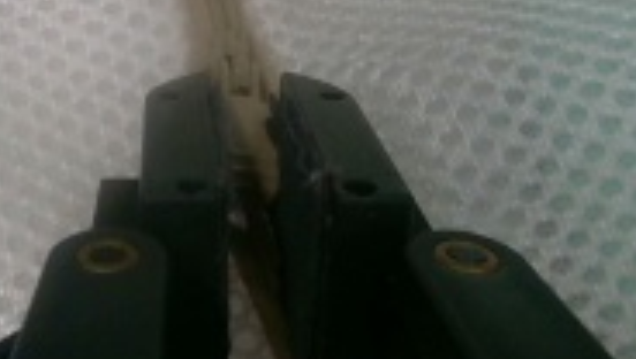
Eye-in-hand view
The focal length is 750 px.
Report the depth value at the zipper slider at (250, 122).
9.9 cm
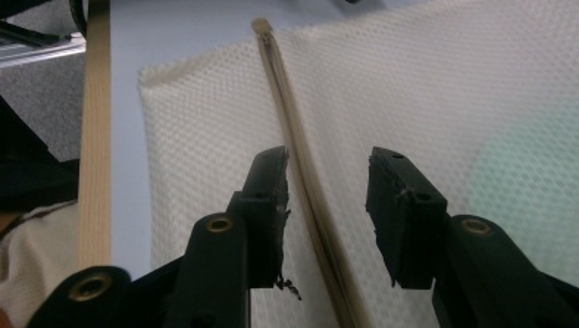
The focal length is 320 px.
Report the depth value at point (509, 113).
15.4 cm
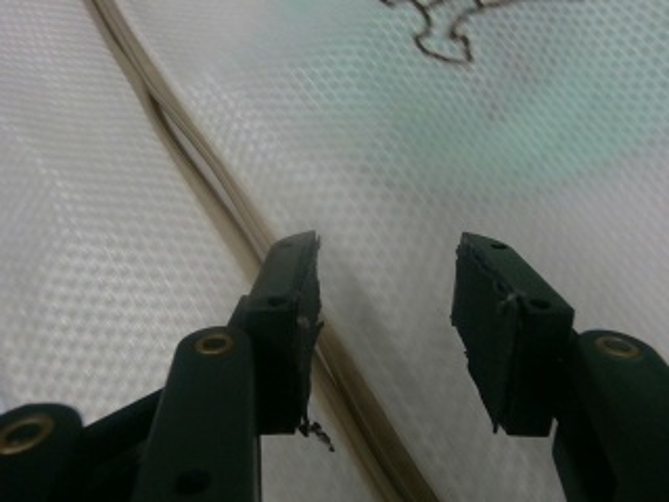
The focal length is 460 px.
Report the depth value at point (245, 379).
6.3 cm
